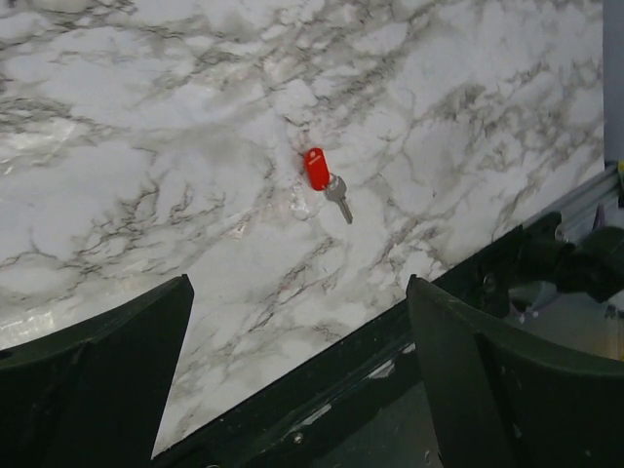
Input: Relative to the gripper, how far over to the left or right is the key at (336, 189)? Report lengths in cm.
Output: right: 2.9 centimetres
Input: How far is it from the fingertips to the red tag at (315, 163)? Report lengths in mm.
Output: about 230 millimetres
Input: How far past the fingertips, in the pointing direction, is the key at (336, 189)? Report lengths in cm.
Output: about 21.0 centimetres
